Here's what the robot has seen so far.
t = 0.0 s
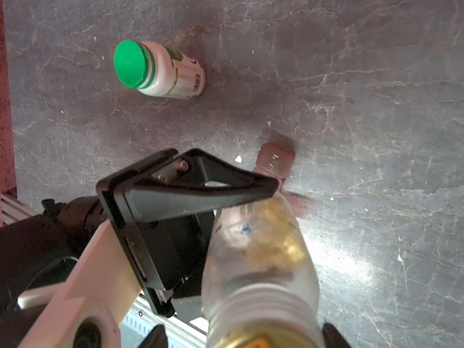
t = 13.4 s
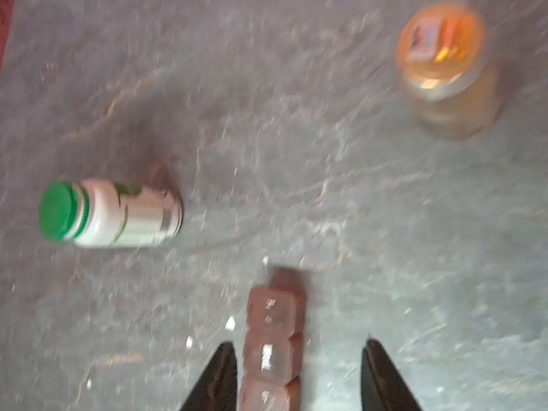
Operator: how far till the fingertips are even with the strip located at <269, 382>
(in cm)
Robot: 10 centimetres
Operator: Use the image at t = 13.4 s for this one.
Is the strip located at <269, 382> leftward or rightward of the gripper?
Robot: left
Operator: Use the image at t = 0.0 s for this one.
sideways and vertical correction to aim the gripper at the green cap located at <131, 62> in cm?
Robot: left by 10 centimetres; up by 8 centimetres
